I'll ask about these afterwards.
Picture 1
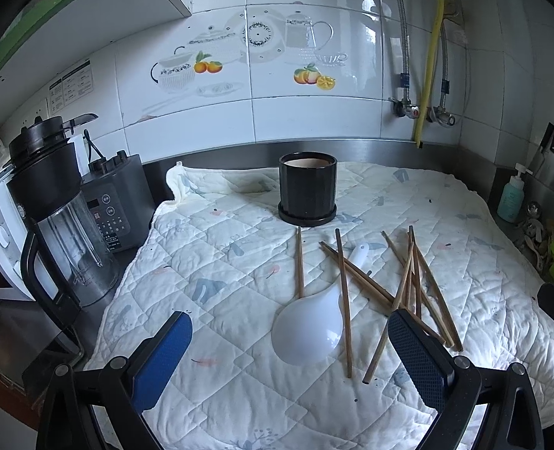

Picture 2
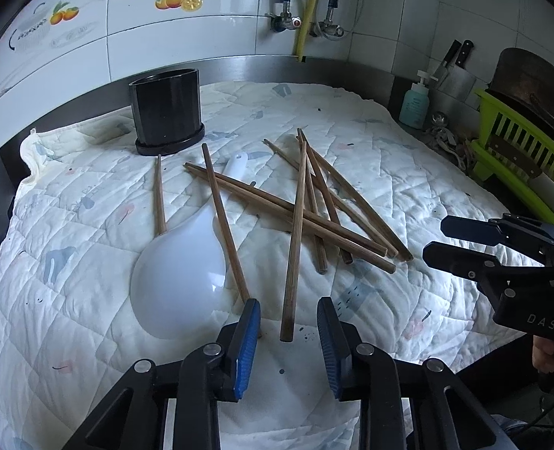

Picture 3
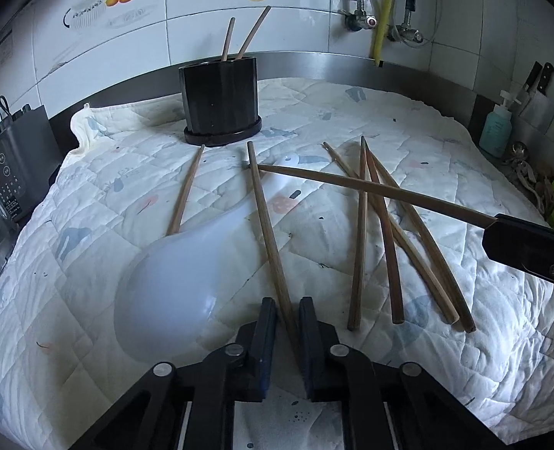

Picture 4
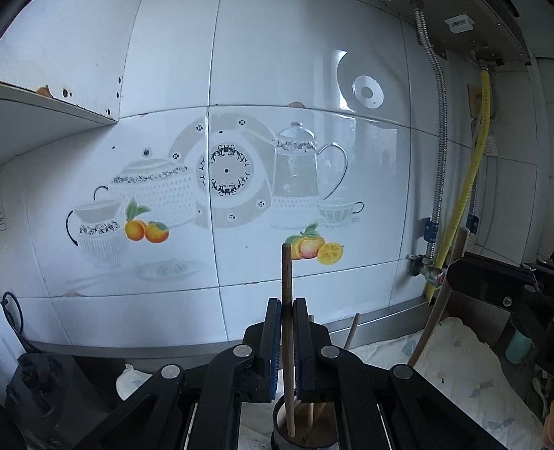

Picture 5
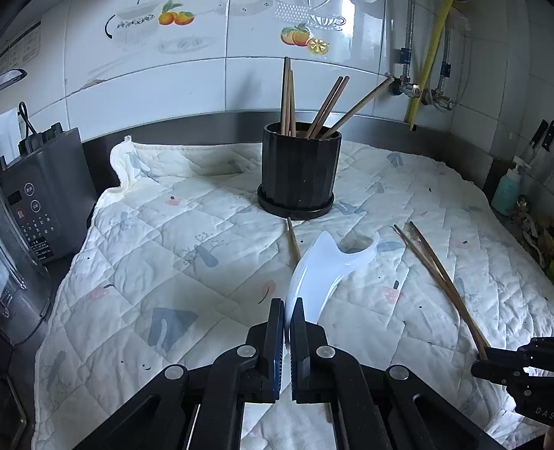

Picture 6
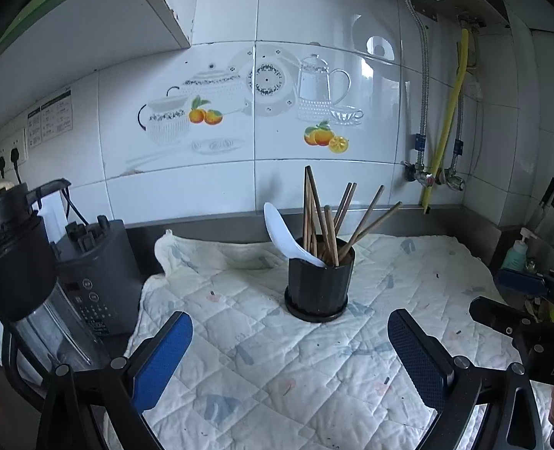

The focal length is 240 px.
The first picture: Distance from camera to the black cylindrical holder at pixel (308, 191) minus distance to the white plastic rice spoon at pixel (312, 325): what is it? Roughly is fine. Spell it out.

Fifteen centimetres.

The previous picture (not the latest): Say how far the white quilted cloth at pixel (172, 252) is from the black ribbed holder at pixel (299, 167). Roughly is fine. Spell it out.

Eighteen centimetres.

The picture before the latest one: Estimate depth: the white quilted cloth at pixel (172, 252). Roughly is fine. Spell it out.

Twenty-five centimetres.

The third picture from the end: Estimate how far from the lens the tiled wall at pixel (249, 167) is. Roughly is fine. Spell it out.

Thirty centimetres.

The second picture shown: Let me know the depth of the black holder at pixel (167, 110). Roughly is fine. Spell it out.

Twenty-six centimetres.

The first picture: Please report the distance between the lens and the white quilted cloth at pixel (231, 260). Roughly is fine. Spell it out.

Thirty-five centimetres.

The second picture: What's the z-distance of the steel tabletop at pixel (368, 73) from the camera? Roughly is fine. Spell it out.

Fifty-four centimetres.

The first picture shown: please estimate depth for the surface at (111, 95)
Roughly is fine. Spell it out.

Forty-one centimetres.

